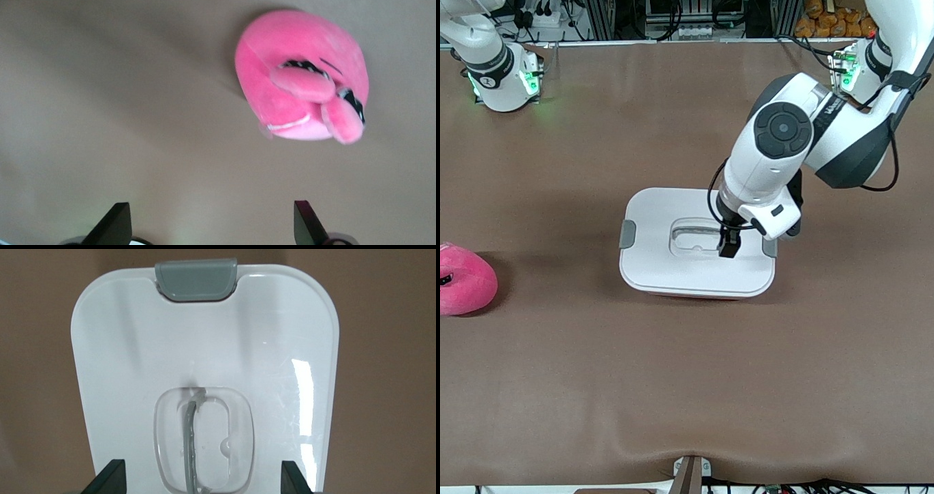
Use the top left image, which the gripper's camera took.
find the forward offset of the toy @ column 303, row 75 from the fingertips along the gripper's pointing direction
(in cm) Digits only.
10.3

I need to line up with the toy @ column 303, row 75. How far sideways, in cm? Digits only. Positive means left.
-8.0

